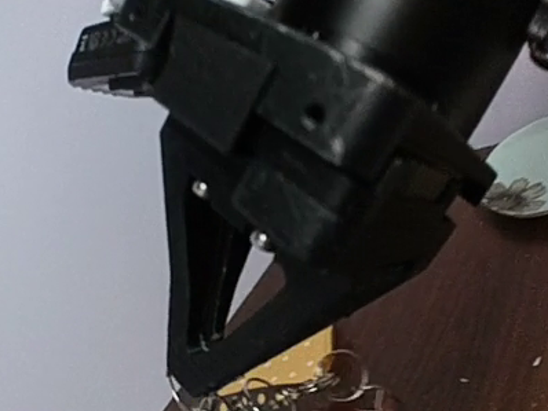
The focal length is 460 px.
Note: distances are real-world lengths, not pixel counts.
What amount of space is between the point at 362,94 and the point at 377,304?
51.2cm

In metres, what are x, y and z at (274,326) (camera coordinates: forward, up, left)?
(0.102, -0.027, 0.000)

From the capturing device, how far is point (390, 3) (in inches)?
3.01

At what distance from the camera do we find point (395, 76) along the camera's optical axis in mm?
79

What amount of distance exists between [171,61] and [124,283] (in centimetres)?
63.5

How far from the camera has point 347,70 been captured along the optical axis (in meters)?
0.055

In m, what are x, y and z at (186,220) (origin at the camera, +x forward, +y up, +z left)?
(0.116, -0.004, 0.022)

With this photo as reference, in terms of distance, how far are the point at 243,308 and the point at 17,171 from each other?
0.419 m

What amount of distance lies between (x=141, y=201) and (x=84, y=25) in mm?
315

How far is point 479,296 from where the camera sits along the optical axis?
433mm

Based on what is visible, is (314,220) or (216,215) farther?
(216,215)

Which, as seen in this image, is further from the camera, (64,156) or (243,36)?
(64,156)

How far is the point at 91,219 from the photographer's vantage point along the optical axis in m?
0.650

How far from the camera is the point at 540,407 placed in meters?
0.293

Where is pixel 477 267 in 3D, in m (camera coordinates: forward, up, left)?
(0.469, -0.065, -0.221)

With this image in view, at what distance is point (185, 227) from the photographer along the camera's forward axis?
0.117 meters

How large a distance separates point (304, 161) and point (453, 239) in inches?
20.42

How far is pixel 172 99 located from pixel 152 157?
674 millimetres

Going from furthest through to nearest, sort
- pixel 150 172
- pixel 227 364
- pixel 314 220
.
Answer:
pixel 150 172
pixel 227 364
pixel 314 220

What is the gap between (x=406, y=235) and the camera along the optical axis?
3.12 inches

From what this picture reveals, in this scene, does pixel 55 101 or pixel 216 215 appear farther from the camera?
pixel 55 101

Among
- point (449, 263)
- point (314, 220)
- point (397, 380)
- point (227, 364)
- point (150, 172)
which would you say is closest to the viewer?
point (314, 220)

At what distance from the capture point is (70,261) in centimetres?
61.9
